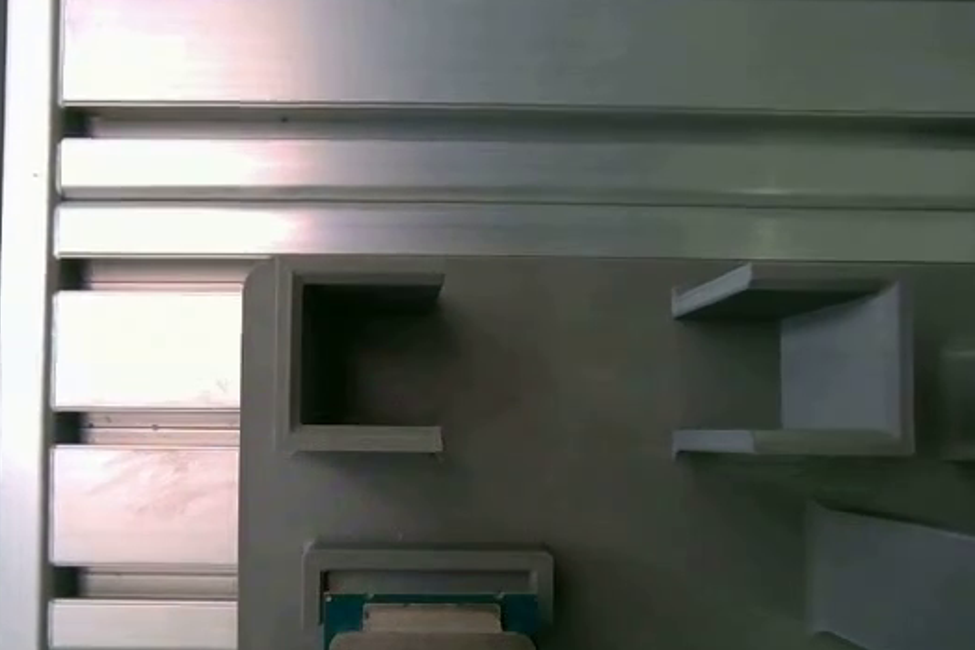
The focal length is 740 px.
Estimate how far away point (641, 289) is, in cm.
18.5
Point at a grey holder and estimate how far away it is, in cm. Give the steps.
Pixel: (845, 364)
Edges: (792, 267), (792, 455)
Apparent size = 455 - 267 = 188 px
True size ~ 3.7 cm
Distance = focal length * true size / apparent size = 740 * 3.7 / 188 = 14.6 cm
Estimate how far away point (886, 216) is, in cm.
19.1
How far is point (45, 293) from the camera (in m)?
0.191
